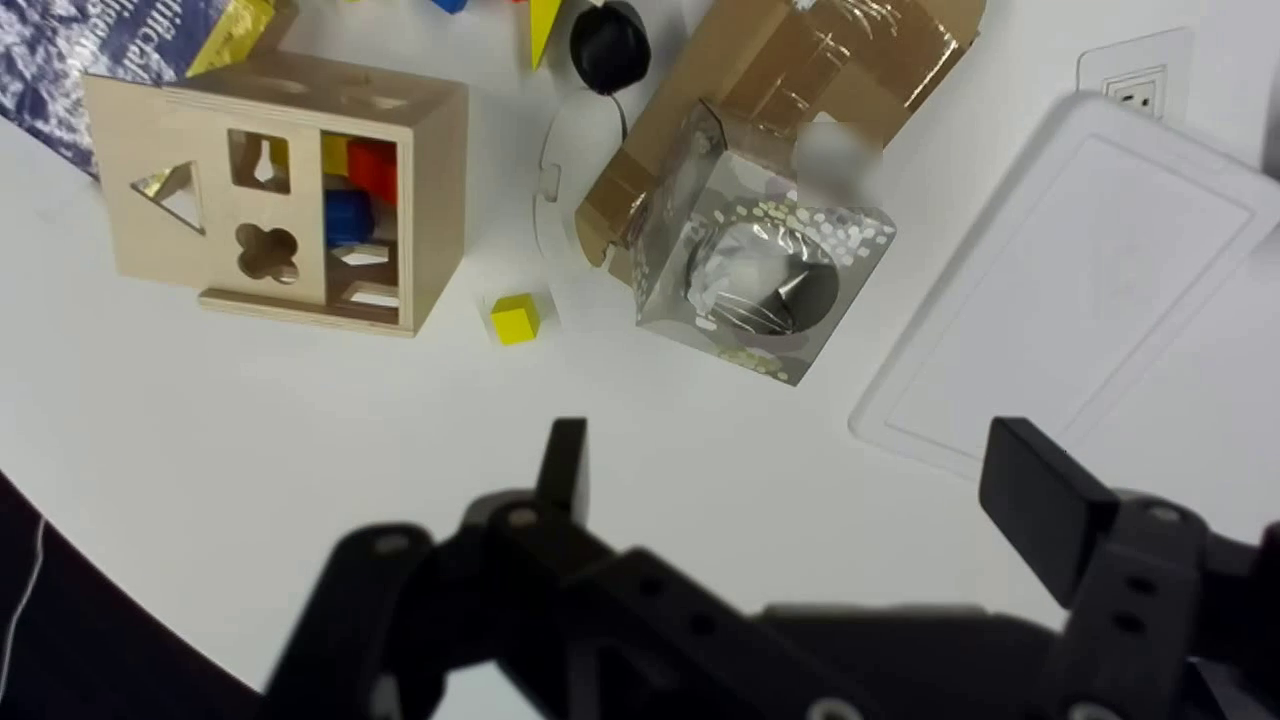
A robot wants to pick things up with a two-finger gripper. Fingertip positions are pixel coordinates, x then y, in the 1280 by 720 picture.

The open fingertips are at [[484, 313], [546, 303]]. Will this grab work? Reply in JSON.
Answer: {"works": true}

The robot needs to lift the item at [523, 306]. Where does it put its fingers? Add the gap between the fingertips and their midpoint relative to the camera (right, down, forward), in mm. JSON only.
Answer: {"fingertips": [[480, 334], [561, 303]], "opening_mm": 77, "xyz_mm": [-106, -37, 618]}

